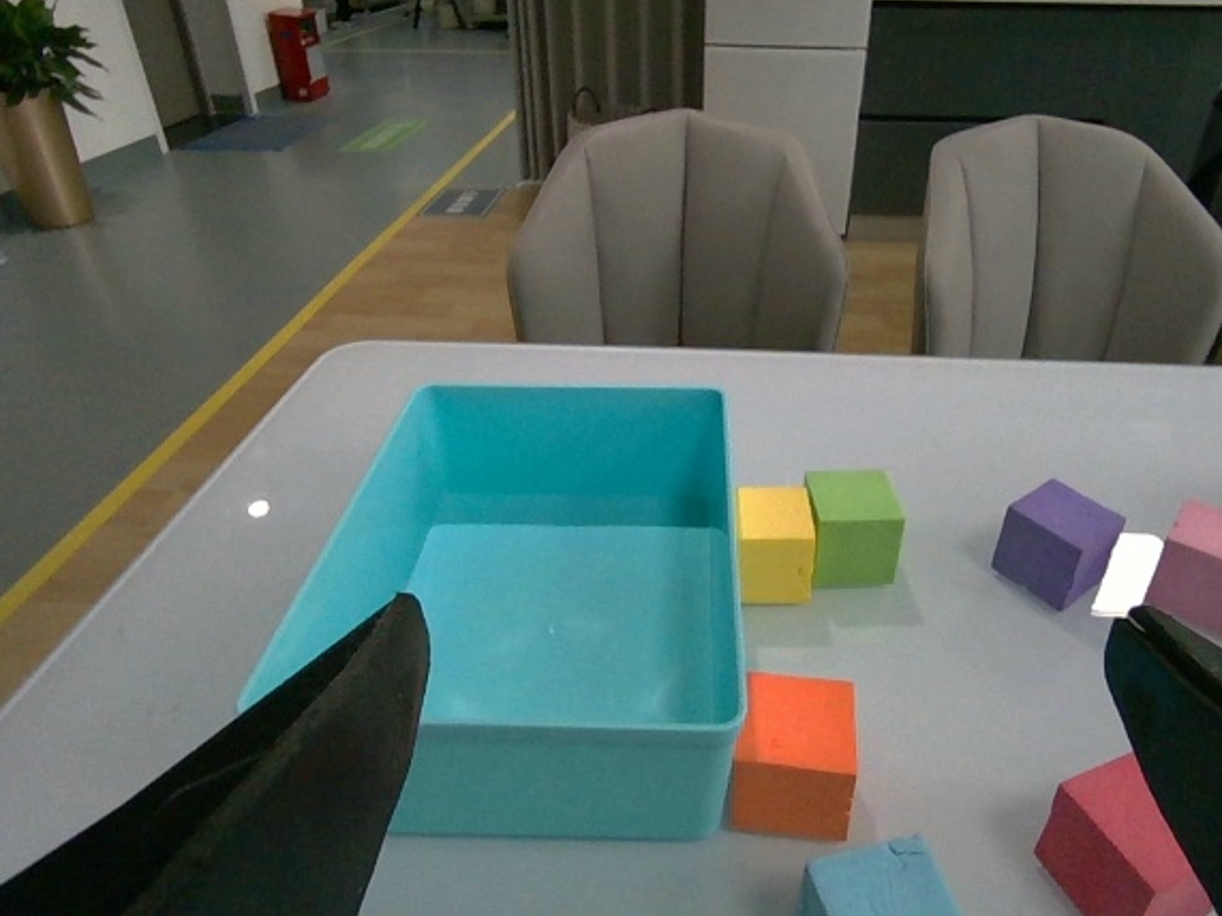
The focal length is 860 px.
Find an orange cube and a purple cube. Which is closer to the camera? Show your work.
Orange cube: at (797, 743), depth ≈ 43.2 cm
Purple cube: at (1058, 536), depth ≈ 57.7 cm
Comparison: 43.2 < 57.7
Closer to the camera: orange cube
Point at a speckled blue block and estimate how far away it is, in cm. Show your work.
Pixel: (878, 897)
Opposite edges: (801, 894), (949, 894)
Span in the image = 949 - 801 = 148 px
Physical span ≈ 6.4 cm
Distance from the camera = focal length · physical span / span in the image = 860 · 6.4 / 148 = 37.2 cm
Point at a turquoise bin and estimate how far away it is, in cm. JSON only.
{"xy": [553, 523], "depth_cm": 68.0}
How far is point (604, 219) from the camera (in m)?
1.186
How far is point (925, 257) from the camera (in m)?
1.088
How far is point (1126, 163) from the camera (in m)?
1.122
